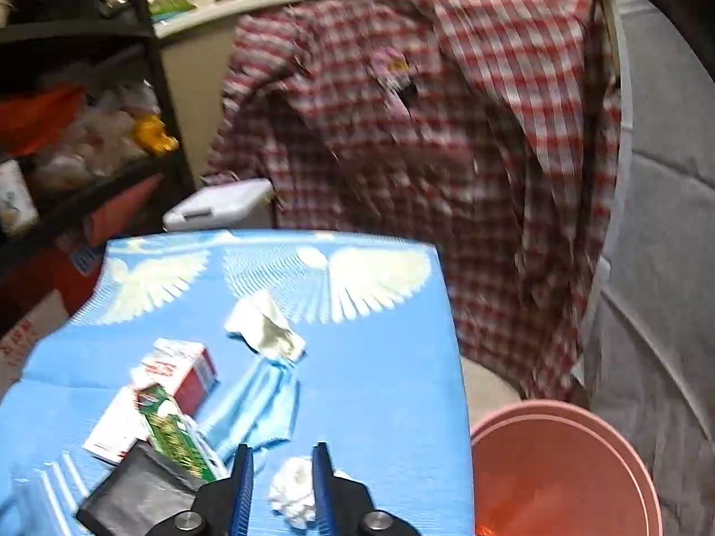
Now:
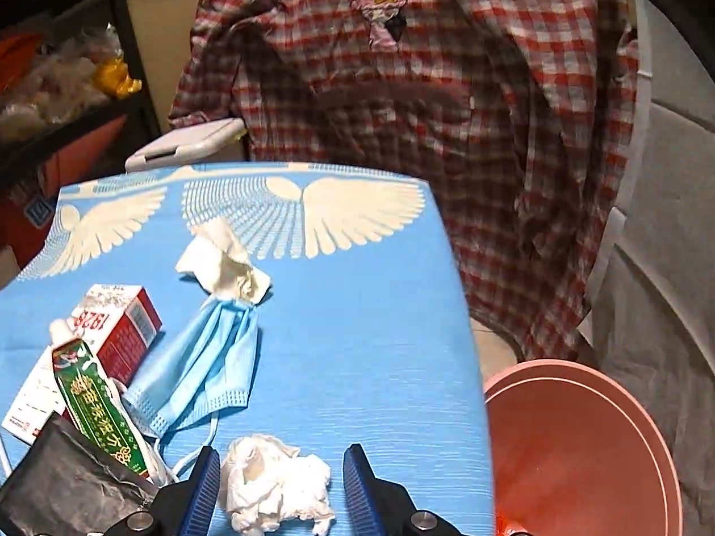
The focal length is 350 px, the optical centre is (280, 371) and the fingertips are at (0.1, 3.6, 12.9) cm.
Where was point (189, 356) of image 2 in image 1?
[245, 401]
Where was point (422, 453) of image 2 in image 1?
[423, 476]
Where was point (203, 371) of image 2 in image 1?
[255, 412]
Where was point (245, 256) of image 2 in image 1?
[285, 321]
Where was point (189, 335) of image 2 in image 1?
[244, 384]
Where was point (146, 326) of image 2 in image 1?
[207, 376]
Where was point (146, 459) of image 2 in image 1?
[215, 475]
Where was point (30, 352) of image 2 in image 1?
[96, 390]
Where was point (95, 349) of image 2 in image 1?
[171, 392]
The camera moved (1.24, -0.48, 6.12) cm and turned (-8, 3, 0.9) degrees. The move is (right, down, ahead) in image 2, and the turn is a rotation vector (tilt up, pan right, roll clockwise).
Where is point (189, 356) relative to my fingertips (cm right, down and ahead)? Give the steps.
In image 1: (245, 401)
Lens distortion: small
Without the rotation = (245, 401) rotated by (8, -3, -0.9) degrees = (227, 353)
Parallax in x = 227 - 189 = 38 px
Pixels from centre = 227 - 280 = -53 px
Depth = (focal length * move right - pixels from centre * move ahead) / parallax = (350 * 1.24 - (-53) * 6.12) / 38 = (434 - (-324.36)) / 38 = 758.36 / 38 = 20.0 cm
Right of the camera = (x - centre x) * depth / focal length = (189 - 280) * 20.0 / 350 = -5.2 cm
Down from the camera = (y - centre y) * depth / focal length = (356 - 371) * 20.0 / 350 = -0.9 cm
Offset = (right, down, depth) - fingertips = (-5.2, -0.9, 20.0) - (0.1, 3.6, 12.9) = (-5.3, -4.5, 7.1) cm
Would the fingertips close on that exact spot? no
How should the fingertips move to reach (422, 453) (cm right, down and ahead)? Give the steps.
In image 1: (423, 476)
Lens distortion: too large to triangulate
Estimated depth ≈ 14.7 cm
Right of the camera ≈ 6.5 cm
Down from the camera ≈ 3.7 cm
Offset = (right, down, depth) - fingertips = (6.5, 3.7, 14.7) - (0.1, 3.6, 12.9) = (6.4, 0.1, 1.8) cm
Would the fingertips close on that exact spot? no
